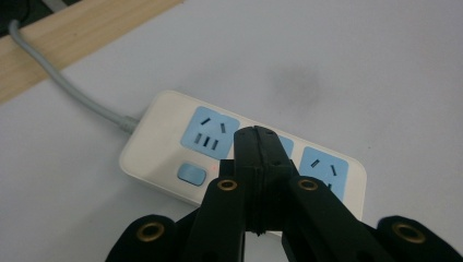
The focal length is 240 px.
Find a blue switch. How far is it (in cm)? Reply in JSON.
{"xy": [191, 174], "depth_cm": 15.7}
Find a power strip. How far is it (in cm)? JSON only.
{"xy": [180, 141], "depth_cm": 16.5}
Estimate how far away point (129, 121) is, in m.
0.176
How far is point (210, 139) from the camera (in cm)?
16.7
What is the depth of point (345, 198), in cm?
16.0
